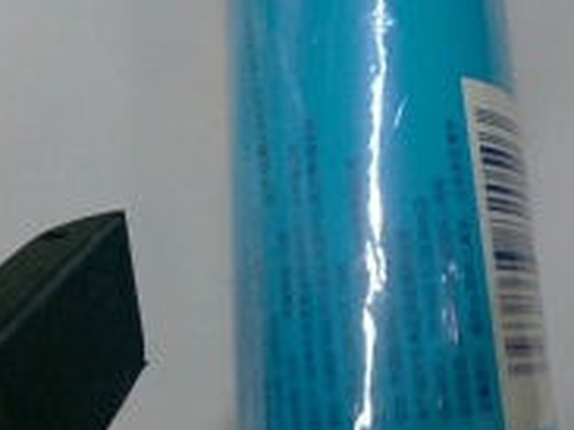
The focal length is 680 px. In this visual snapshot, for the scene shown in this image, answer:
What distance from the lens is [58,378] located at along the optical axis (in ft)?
0.264

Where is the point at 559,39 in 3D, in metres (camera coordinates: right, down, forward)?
(0.072, -0.046, 0.178)

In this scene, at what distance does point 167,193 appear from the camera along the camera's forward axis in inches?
6.89

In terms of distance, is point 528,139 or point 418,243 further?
point 528,139

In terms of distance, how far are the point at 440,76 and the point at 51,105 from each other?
4.32 inches

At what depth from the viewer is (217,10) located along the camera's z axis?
18.7 centimetres

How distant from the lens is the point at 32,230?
175 mm

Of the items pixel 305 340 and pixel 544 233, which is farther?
pixel 544 233

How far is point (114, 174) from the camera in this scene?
17.8 centimetres

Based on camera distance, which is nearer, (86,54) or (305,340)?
(305,340)

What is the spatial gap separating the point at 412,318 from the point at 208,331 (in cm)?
7.2

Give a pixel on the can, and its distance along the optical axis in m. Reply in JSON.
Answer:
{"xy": [381, 284], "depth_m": 0.107}

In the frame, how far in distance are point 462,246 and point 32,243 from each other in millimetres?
64

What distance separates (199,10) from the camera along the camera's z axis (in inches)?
7.39

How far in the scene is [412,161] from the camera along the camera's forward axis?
0.112 meters

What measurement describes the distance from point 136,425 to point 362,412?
77mm

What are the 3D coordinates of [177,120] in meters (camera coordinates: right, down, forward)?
(-0.027, -0.024, 0.180)

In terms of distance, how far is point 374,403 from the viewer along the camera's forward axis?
10.2 centimetres
